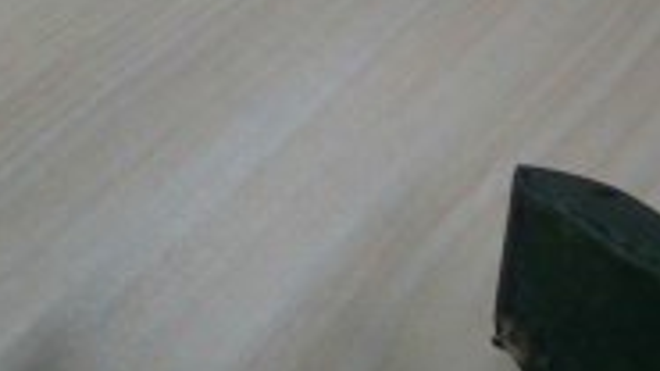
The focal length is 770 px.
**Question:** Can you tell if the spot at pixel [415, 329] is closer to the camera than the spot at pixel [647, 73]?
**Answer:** yes

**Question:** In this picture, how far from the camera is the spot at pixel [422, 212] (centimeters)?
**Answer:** 13.2 centimeters

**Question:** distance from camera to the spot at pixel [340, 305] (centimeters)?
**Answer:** 12.2 centimeters

